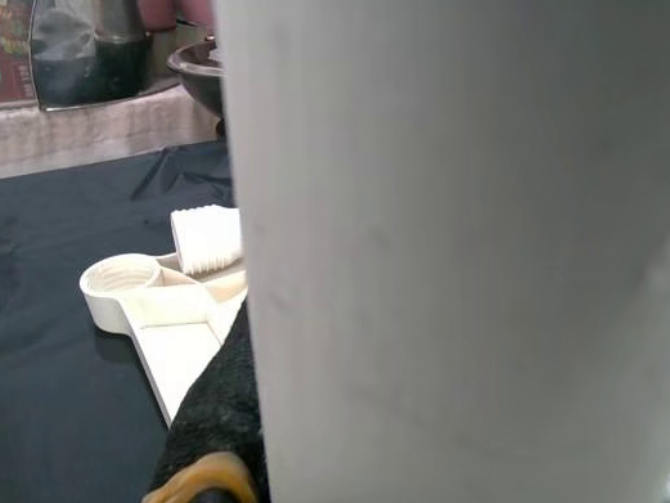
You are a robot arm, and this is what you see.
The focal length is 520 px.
Let me know the depth of the spot at pixel (x=91, y=209). I need it in cm. Tell me briefly.
Answer: The depth of the spot at pixel (x=91, y=209) is 55 centimetres.
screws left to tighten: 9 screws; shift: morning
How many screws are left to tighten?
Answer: 9 screws
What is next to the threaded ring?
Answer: A ridged cylindrical piece is next to the threaded ring.
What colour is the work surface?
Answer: The work surface is very dark, close to black.
Tell me the depth offset from the spot at pixel (x=401, y=324) to the spot at pixel (x=117, y=432). I need it in cm. Answer in a sentence.
Answer: The distance from the camera to the spot at pixel (x=117, y=432) exceeds that to the spot at pixel (x=401, y=324) by 25 centimetres.
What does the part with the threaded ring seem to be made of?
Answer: It seems to be made of plastic.
How far into the scene is the spot located at (x=480, y=250), counting from the camera in cm? Tell me briefly.
Answer: The spot located at (x=480, y=250) sits 5 centimetres from the camera.
I'd like the distance from the camera to the spot at pixel (x=668, y=77). I need it in cm. Answer in a sentence.
Answer: Along the camera's viewing axis, the spot at pixel (x=668, y=77) is 4 centimetres out.
